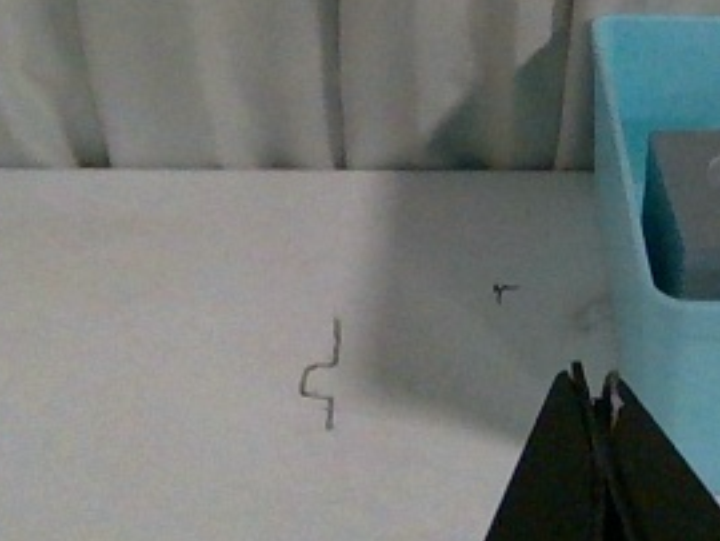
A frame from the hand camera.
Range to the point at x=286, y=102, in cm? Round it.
59 centimeters
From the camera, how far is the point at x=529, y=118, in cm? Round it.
59 centimeters
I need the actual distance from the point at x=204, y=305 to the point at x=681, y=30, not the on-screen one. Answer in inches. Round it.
11 inches
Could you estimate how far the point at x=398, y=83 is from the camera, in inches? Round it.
23 inches
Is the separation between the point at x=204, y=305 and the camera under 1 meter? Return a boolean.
true
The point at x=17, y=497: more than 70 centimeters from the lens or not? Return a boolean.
false
